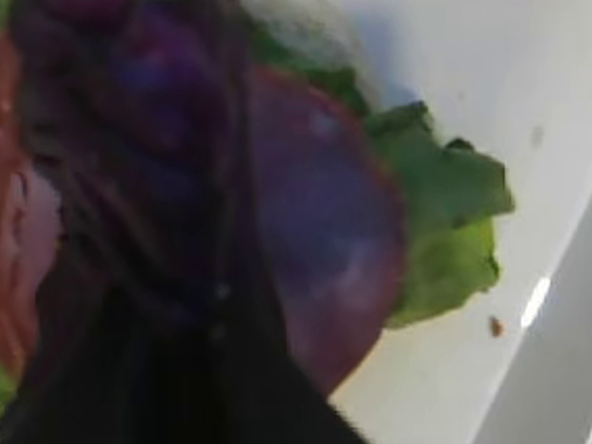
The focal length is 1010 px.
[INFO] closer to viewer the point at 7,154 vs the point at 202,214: the point at 202,214
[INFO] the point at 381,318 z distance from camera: 168 mm
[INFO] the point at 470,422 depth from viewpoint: 225 mm
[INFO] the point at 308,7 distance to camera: 186 mm
